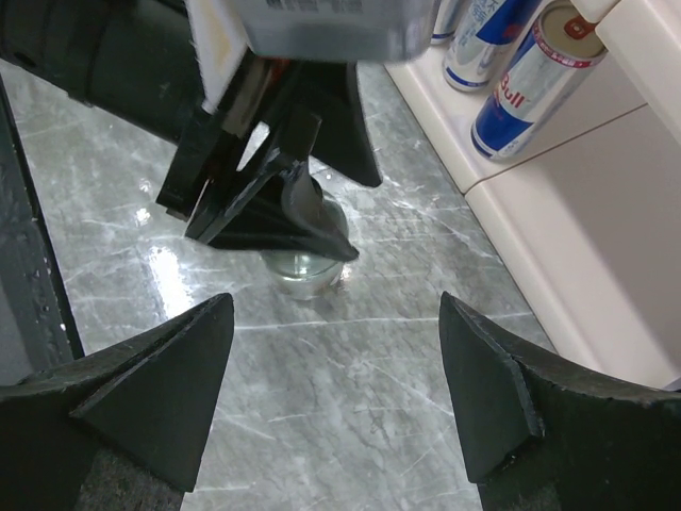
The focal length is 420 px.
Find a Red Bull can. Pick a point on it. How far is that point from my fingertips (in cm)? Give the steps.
Where the fingertips would meet: at (333, 305), depth: about 14.9 cm
Red Bull can: at (561, 50), depth: about 27.3 cm
Forward = object depth - fingertip depth = 27.3 - 14.9 = 12.4 cm
Right of the fingertips: about 14.6 cm
Down from the fingertips: about -15.2 cm
Straight-line distance = sqrt(forward^2 + right^2 + down^2) = sqrt(12.4^2 + 14.6^2 + (-15.2)^2) = 24.5 cm
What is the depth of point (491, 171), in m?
0.393
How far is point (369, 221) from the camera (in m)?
0.397
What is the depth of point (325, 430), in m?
0.345
